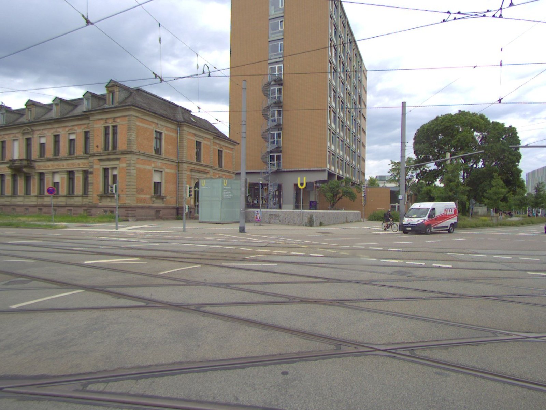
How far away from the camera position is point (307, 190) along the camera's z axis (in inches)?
2314

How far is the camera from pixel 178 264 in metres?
8.40

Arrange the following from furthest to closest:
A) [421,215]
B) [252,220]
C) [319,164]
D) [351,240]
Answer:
[319,164], [252,220], [421,215], [351,240]

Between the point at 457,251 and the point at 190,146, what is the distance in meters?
33.9

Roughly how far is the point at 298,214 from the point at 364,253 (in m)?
20.7

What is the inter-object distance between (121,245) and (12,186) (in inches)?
1592

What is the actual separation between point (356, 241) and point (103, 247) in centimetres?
1012

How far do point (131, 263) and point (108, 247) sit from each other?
12.0 feet

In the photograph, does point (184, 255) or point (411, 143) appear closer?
point (184, 255)

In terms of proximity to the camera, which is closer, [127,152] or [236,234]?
[236,234]

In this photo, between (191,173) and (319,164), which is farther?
(319,164)

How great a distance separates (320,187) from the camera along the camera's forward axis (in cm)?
5058

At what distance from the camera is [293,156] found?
55432 millimetres

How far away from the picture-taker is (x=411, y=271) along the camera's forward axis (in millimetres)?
8075

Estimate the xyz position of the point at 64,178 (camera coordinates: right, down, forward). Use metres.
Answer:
(-23.48, -2.84, 37.60)

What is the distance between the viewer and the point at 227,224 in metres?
27.2

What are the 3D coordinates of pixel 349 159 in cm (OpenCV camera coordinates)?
(1704, -976, 7549)

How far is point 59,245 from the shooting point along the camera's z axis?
12046 millimetres

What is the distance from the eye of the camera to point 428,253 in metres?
11.3

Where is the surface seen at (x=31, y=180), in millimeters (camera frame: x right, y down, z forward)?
(-28809, -2772, 39821)

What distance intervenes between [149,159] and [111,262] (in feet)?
93.2

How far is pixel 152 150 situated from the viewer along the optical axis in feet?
116

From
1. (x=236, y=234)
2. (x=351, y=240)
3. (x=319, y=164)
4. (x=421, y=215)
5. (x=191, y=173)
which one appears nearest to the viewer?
(x=351, y=240)
